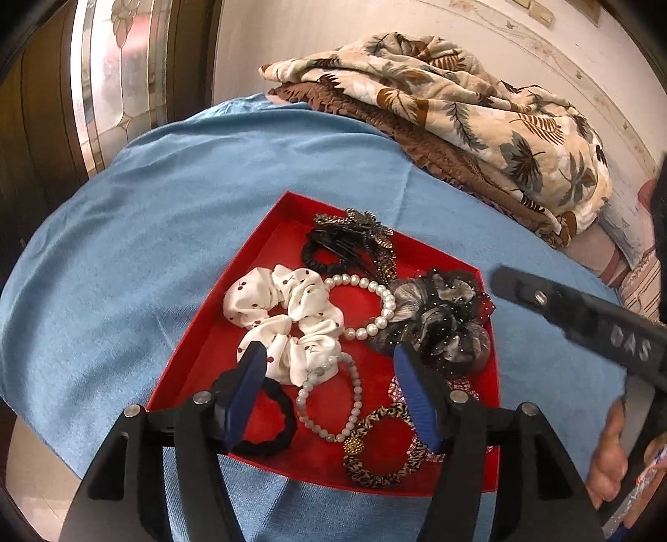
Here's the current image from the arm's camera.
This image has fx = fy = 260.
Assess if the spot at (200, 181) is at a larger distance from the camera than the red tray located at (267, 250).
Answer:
Yes.
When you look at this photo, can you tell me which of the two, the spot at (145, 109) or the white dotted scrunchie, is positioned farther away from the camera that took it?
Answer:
The spot at (145, 109).
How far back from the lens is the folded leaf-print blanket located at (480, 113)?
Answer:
About 40.8 cm.
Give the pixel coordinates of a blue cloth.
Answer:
(167, 217)
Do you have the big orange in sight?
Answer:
No.
